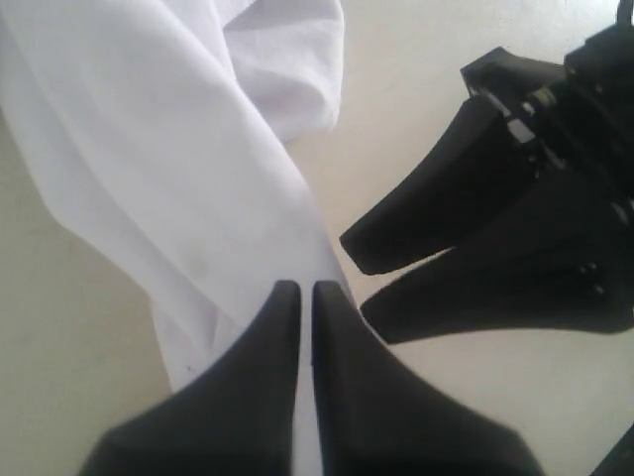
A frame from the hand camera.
Prompt: Estimate the distance between the camera and the surface at (466, 196). Tell me briefly.
Response: 17.7 centimetres, roughly.

Prompt: Quick one: the surface at (335, 308) nearer the lens than the surface at (192, 416)? Reply YES or NO.
Response: NO

Prompt: The surface at (337, 112) is further than the surface at (90, 310) by how much? Tell me briefly.
Response: 4.1 centimetres farther.

Prompt: Now find how far the surface at (335, 308) is from the surface at (466, 196). Tell me briefly.
Response: Close to 8.8 centimetres.

Prompt: What is the Euclidean distance between the surface at (90, 310) and the surface at (425, 341)? Tell me briefly.
Response: approx 17.5 centimetres

Prompt: Quick one: depth of the surface at (425, 341)? Answer in a sentence.
Response: It's about 27.7 centimetres away.

